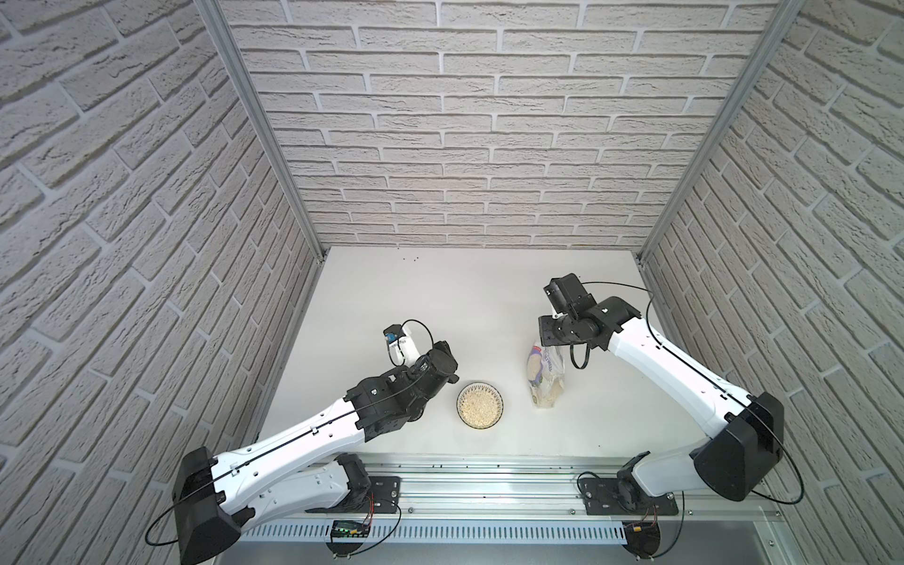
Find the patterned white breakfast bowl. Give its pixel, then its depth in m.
(480, 405), 0.827 m
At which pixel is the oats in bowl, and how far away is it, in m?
(480, 406), 0.827 m
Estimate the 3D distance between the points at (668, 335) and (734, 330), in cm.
21.1
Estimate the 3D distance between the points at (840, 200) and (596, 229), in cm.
61.7
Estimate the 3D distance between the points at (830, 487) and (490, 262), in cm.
94.9
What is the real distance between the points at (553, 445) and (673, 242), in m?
0.753
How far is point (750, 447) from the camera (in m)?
0.397
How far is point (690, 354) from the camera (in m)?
1.014
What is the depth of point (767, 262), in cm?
75.5
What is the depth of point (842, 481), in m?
0.607
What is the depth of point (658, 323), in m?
1.059
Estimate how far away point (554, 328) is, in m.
0.719
